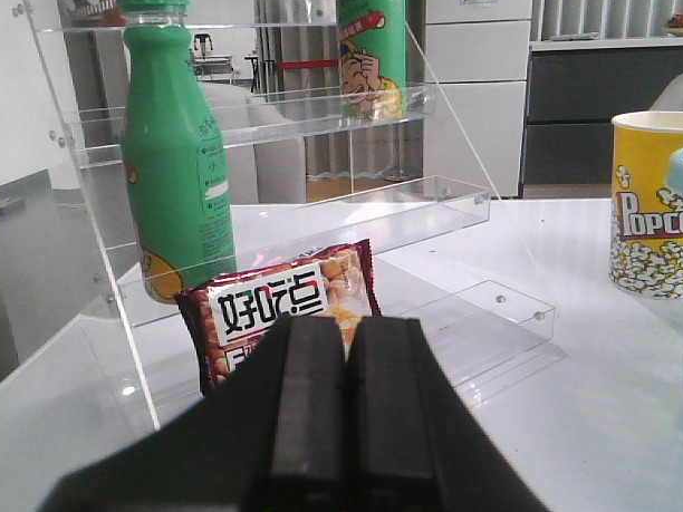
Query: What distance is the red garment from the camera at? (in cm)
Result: not found
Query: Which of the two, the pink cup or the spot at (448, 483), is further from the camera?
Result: no pink cup in this image
